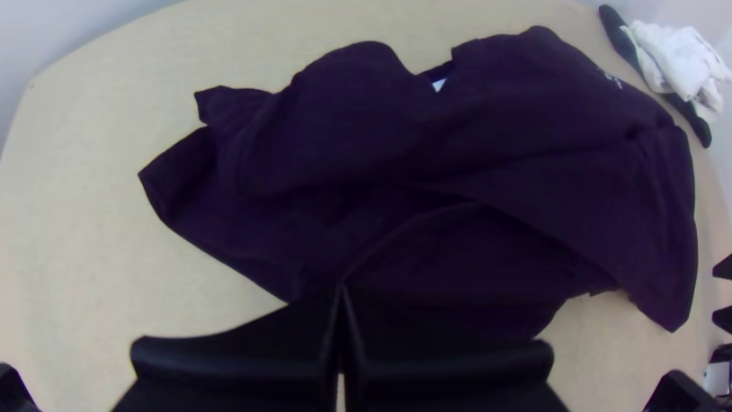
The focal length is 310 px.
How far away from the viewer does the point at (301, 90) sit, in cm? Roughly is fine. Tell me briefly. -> From the viewpoint of this photo, the point at (301, 90) is 15 cm away.
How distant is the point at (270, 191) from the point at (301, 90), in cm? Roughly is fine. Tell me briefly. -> The estimated distance from the point at (270, 191) to the point at (301, 90) is 6 cm.
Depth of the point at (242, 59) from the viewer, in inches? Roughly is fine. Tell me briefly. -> Along the camera's viewing axis, the point at (242, 59) is 10 in out.
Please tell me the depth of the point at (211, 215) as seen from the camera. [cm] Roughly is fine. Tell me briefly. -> The distance from the camera to the point at (211, 215) is 19 cm.
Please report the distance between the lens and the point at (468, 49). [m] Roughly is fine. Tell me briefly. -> The camera is separated from the point at (468, 49) by 0.21 m.
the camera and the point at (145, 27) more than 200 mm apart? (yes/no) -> yes
